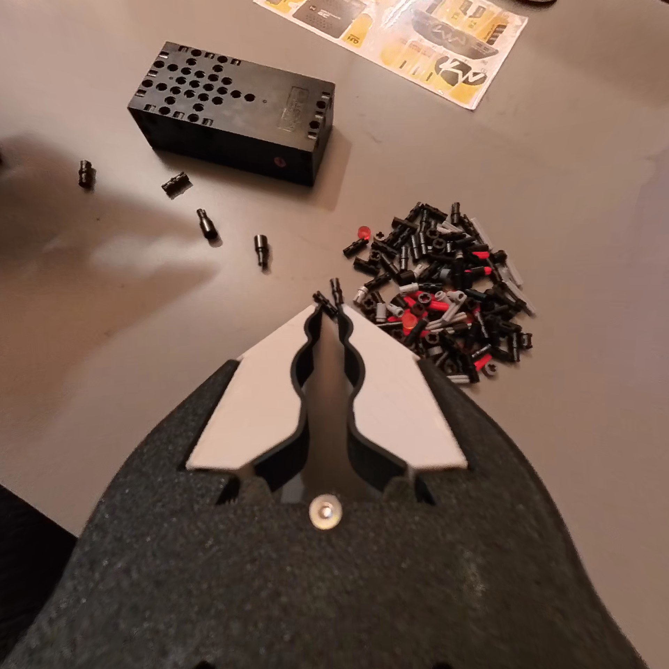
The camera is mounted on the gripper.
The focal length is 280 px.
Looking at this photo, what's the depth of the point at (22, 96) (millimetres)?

178mm

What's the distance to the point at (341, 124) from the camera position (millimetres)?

194mm

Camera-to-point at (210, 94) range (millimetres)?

159mm

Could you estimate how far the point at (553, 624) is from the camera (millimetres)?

40mm

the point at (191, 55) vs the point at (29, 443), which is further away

The point at (191, 55)

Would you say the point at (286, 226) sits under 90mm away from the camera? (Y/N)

N

